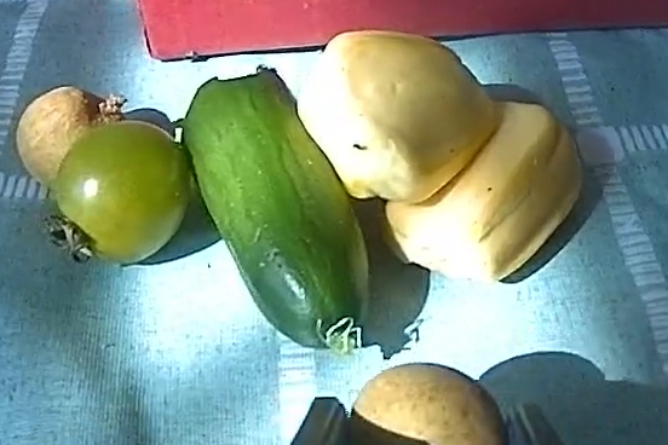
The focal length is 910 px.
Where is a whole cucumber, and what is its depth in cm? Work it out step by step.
Position in the image: (275, 198)
Endpoints: (226, 244), (341, 183)
Apparent span = sqrt((341 - 226)^2 + (244 - 183)^2) = 130 px
Actual span: about 3.0 cm
Depth = focal length * actual span / apparent span = 910 * 3.0 / 130 = 21.0 cm
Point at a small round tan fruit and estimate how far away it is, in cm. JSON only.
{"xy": [430, 438], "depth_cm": 14.0}
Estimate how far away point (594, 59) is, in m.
0.282
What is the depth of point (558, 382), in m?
0.204
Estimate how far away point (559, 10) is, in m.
0.282
